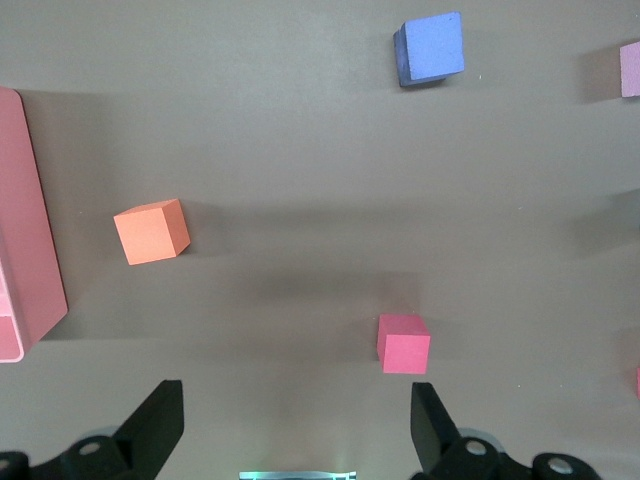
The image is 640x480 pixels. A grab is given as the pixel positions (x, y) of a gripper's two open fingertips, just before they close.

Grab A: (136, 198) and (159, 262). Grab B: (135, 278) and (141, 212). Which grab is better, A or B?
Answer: A

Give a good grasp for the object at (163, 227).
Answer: [[136, 200], [182, 256]]

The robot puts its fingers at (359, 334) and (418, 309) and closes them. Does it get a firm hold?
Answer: No

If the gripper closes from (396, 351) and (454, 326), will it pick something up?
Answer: No

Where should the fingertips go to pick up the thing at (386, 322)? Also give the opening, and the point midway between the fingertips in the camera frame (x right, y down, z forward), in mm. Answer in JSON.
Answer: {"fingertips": [[371, 348], [430, 323]], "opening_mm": 88, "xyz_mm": [108, 128, 538]}

